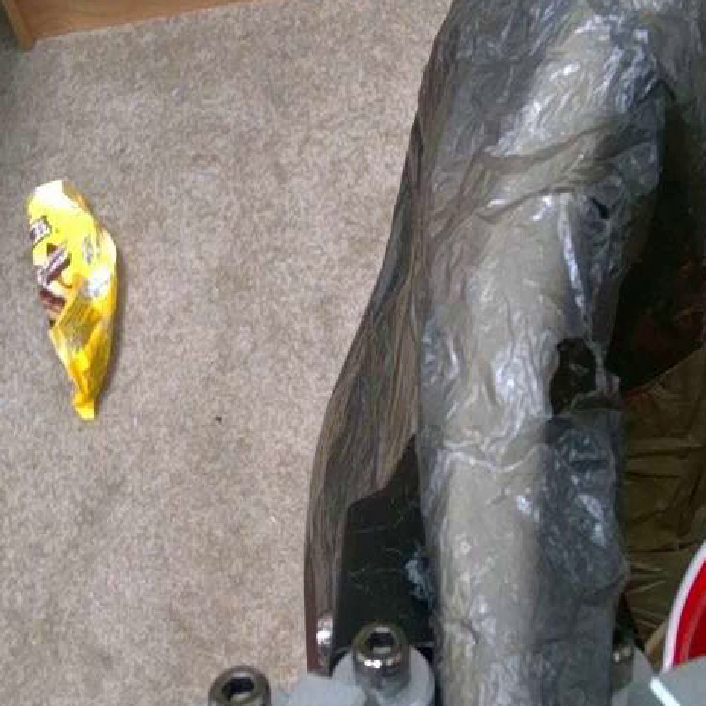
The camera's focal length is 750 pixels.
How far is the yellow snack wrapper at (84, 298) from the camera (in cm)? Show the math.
Physical size ≈ 6.8 cm
Edge pixels: (44, 306), (119, 292)
Size in the image = √((119 - 44)² + (306 - 292)²) = 76 px
Depth = focal length × physical size / size in the image = 750 × 6.8 / 76 = 67.1 cm
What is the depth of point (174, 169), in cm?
72.9
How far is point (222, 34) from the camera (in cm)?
81.8
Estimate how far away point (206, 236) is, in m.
0.685
